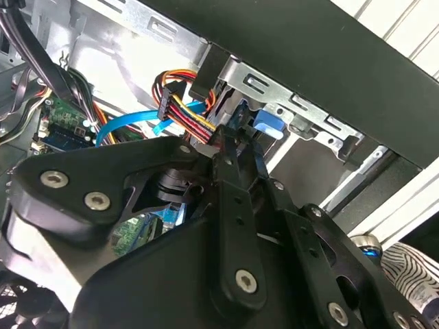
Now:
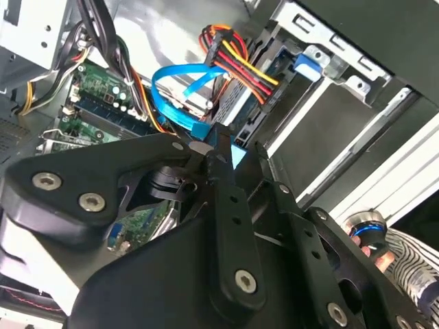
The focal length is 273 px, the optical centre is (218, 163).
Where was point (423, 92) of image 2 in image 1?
[400, 153]
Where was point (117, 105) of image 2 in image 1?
[89, 138]
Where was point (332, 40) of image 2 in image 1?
[292, 99]
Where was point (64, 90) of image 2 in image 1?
[33, 123]
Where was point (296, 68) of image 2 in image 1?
[256, 125]
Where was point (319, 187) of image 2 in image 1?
hidden
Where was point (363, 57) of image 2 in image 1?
[329, 116]
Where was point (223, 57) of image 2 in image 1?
[175, 112]
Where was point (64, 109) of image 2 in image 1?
[33, 144]
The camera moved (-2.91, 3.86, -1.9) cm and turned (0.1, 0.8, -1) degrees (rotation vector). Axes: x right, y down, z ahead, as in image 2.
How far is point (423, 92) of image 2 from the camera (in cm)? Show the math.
In image 1: (400, 153)
Lens distortion: small
With the camera's turn undone = (400, 153) rotated by (-0.1, -0.8, 1) degrees = (395, 157)
Disparity in y = 157 - 92 = 65 px
Pixels from centre = 157 - 163 = -6 px
Depth = (focal length * move down - pixels from centre * move ahead) / disparity = (273 * 3.86 - (-6) * (-1.9)) / 65 = (1053.78 - 11.4) / 65 = 1042.38 / 65 = 16.0 cm
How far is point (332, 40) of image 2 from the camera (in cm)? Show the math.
In image 1: (292, 99)
Lens distortion: small
With the camera's turn undone = (292, 99) rotated by (-0.1, -0.8, 1) degrees = (289, 101)
Disparity in y = 101 - 40 = 61 px
Pixels from centre = 101 - 163 = -62 px
Depth = (focal length * move down - pixels from centre * move ahead) / disparity = (273 * 3.86 - (-62) * (-1.9)) / 61 = (1053.78 - 117.8) / 61 = 935.98 / 61 = 15.3 cm
